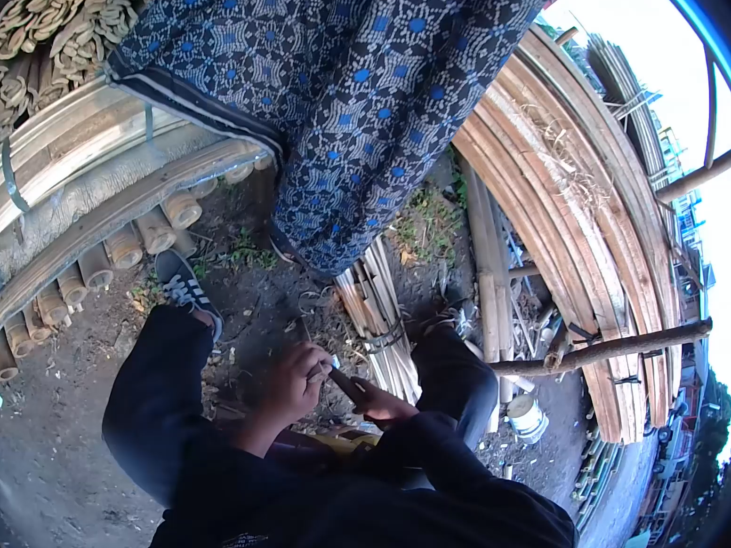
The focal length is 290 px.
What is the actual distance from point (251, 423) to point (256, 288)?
49.5cm

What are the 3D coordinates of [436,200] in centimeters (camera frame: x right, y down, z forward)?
(28.5, -29.0, 110.8)

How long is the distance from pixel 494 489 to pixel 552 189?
2.012 ft

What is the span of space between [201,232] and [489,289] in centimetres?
109.9

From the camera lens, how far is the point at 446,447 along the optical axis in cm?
43.7

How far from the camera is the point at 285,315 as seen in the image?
2.692ft

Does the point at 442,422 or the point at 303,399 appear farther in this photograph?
the point at 442,422

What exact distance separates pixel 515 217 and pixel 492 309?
59.8cm

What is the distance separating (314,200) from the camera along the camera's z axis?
44.2 cm

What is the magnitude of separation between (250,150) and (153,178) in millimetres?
153

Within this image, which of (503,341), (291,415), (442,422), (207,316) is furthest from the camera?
(503,341)

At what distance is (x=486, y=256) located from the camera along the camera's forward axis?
1.199m

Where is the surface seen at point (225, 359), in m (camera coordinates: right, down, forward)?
(-0.393, 0.243, 0.725)

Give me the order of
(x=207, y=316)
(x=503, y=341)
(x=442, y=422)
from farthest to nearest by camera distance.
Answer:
(x=503, y=341) > (x=207, y=316) > (x=442, y=422)

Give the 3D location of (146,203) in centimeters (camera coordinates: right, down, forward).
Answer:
(-27.8, -9.5, 28.7)

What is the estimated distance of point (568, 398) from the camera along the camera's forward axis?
1.731 metres

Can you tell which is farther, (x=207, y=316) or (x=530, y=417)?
(x=530, y=417)

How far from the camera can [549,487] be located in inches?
58.79

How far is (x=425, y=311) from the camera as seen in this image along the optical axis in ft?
3.445

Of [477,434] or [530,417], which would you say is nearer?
[477,434]

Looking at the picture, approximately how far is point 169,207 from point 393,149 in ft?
0.956

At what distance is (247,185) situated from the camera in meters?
0.663

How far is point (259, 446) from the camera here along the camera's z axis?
319 mm
